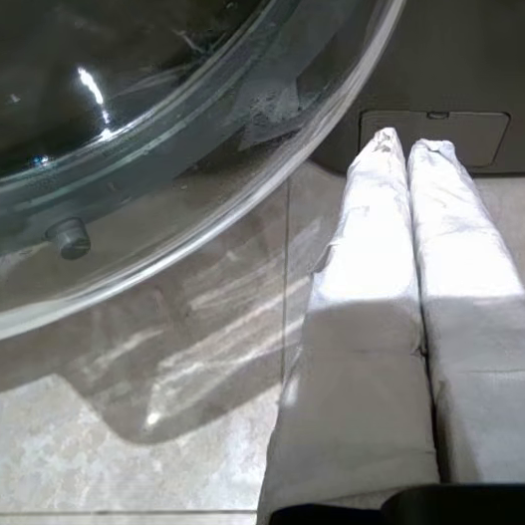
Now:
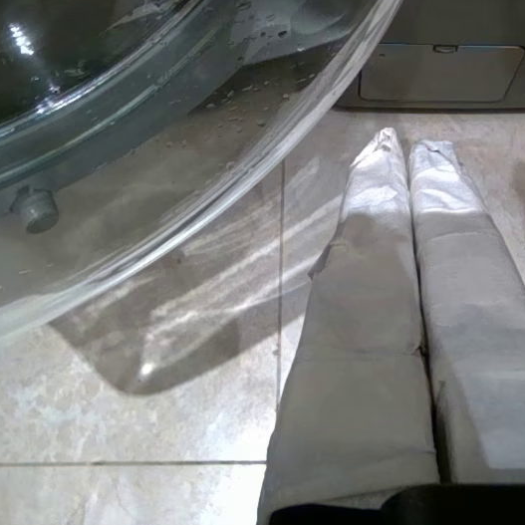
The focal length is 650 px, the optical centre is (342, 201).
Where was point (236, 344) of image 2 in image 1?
[240, 394]
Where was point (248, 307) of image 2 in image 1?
[252, 358]
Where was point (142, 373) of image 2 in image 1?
[148, 422]
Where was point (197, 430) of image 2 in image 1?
[200, 479]
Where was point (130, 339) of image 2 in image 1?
[137, 389]
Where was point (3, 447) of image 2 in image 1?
[9, 496]
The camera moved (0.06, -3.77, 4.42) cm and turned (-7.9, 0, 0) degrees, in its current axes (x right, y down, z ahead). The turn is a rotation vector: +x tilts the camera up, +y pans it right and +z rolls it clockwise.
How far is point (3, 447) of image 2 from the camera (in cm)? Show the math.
In image 1: (9, 496)
Lens distortion: too large to triangulate
Estimated depth ≈ 63.8 cm
